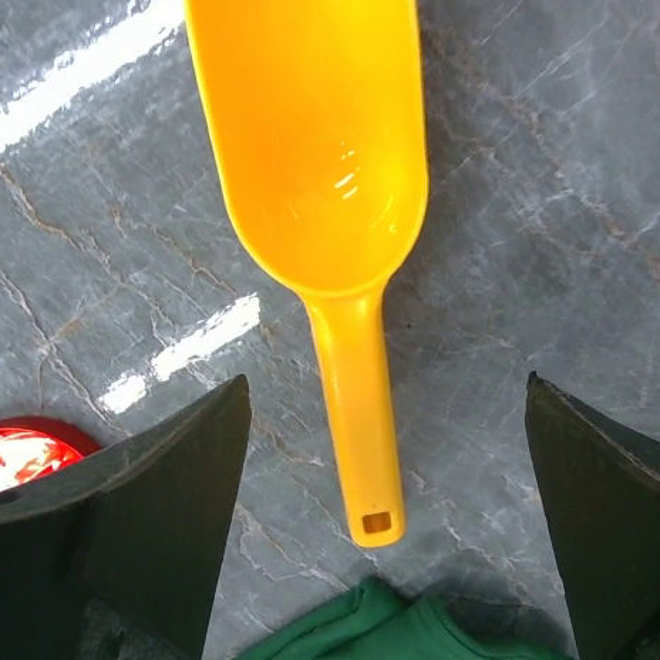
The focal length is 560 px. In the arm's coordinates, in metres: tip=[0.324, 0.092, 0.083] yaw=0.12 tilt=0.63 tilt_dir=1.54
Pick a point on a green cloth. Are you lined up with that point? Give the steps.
Green cloth: pixel (366, 623)
Spot straight below the gripper: (378, 362)
Gap right in the picture ≈ -0.005 m
Gap up in the picture ≈ -0.127 m
Picture right, in the arm's axes = (cos(yaw), sin(yaw)) = (cos(0.12), sin(0.12)) = (0.993, 0.120)
Picture up, in the arm's axes = (-sin(yaw), cos(yaw)) = (-0.120, 0.993)
Move = gap right * picture right + gap up * picture up = -0.005 * (0.993, 0.120) + (-0.127) * (-0.120, 0.993) = (0.010, -0.127) m
Goal = tip + move = (0.324, 0.092) + (0.010, -0.127) = (0.334, -0.035) m
Length of the move = sqrt(0.010^2 + (-0.127)^2) = 0.127 m
Lined up (within 0.02 m)? 0.127 >= 0.02, so no
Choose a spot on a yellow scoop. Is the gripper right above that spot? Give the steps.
Yellow scoop: pixel (309, 70)
Spot straight below the gripper: (378, 362)
Gap right in the picture ≈ -0.018 m
Gap up in the picture ≈ 0.088 m
Picture right, in the arm's axes = (cos(yaw), sin(yaw)) = (cos(0.12), sin(0.12)) = (0.993, 0.120)
Picture up, in the arm's axes = (-sin(yaw), cos(yaw)) = (-0.120, 0.993)
Move = gap right * picture right + gap up * picture up = -0.018 * (0.993, 0.120) + 0.088 * (-0.120, 0.993) = (-0.028, 0.085) m
Goal = tip + move = (0.324, 0.092) + (-0.028, 0.085) = (0.296, 0.177) m
Length of the move = sqrt((-0.028)^2 + 0.085^2) = 0.089 m
Lined up (within 0.02 m)? 0.089 >= 0.02, so no
